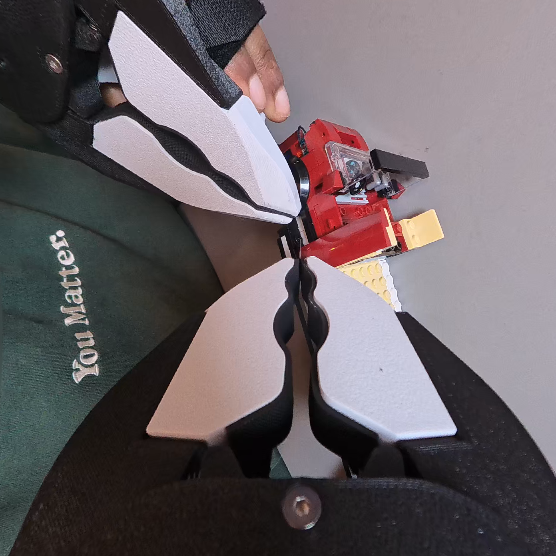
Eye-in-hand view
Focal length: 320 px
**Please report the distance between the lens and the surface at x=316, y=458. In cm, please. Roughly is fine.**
~27 centimeters.

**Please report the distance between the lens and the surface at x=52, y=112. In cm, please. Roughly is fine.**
~14 centimeters.

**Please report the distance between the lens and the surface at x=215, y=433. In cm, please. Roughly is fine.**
~6 centimeters.

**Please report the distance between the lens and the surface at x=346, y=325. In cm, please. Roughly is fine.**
~9 centimeters.

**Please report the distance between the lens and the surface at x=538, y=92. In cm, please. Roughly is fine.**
~13 centimeters.

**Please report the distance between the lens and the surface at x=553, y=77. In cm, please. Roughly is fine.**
~12 centimeters.

